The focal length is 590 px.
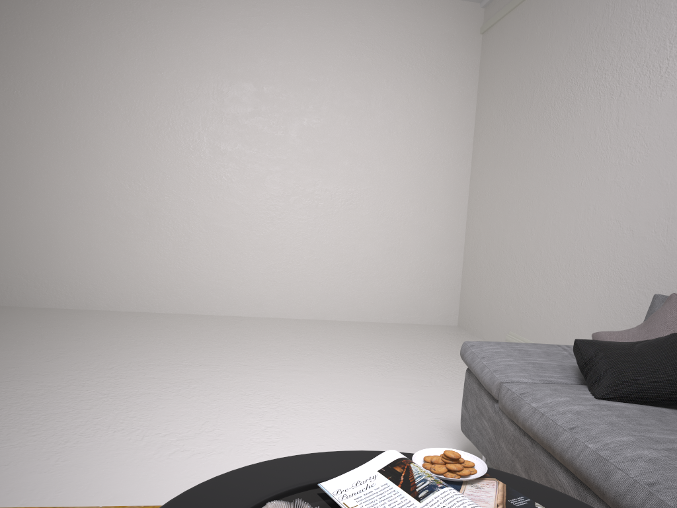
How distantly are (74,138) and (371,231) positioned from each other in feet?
9.28

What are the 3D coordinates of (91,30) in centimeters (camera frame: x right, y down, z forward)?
(-239, -198, 518)

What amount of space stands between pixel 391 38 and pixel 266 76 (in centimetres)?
126

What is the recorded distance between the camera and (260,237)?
5.56 m

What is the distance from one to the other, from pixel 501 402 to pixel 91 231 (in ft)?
14.5

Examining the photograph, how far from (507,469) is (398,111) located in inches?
167

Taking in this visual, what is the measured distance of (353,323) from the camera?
567 cm

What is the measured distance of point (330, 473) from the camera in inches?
49.2

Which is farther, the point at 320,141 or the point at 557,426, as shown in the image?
the point at 320,141

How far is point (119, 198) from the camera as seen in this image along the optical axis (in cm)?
532

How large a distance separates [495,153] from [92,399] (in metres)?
3.83

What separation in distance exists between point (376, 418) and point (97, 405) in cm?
138

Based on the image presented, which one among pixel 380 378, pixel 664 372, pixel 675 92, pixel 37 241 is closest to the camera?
pixel 664 372

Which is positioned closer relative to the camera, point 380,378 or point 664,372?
point 664,372

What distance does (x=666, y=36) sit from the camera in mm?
3102

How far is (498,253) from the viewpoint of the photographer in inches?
200

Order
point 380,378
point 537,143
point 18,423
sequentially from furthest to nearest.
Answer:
point 537,143, point 380,378, point 18,423

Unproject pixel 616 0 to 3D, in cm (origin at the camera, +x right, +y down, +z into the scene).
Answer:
(155, -155, 357)

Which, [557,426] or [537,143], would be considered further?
[537,143]

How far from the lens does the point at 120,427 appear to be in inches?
103

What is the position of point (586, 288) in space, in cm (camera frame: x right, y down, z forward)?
(142, 22, 370)

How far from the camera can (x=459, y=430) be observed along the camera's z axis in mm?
2887

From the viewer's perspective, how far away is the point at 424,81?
5.73 m
